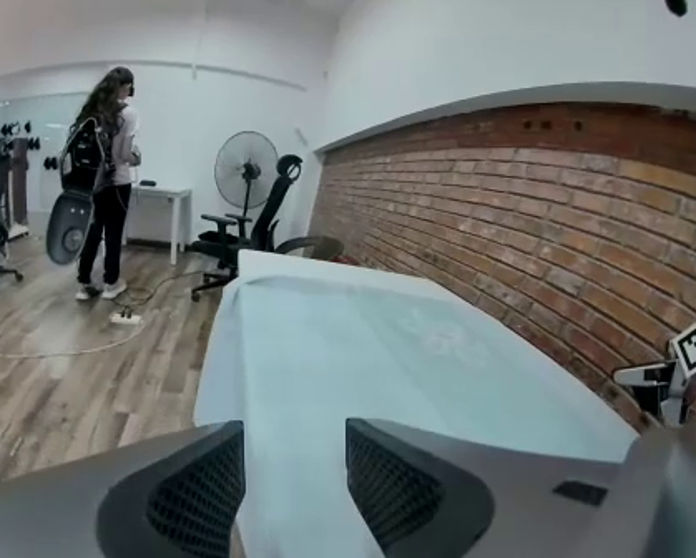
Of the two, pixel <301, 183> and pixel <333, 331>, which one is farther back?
pixel <301, 183>
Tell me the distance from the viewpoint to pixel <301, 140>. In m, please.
2.72
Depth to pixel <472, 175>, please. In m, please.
1.00
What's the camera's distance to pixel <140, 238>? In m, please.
2.37
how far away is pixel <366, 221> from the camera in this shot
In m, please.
1.77
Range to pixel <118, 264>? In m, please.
1.37
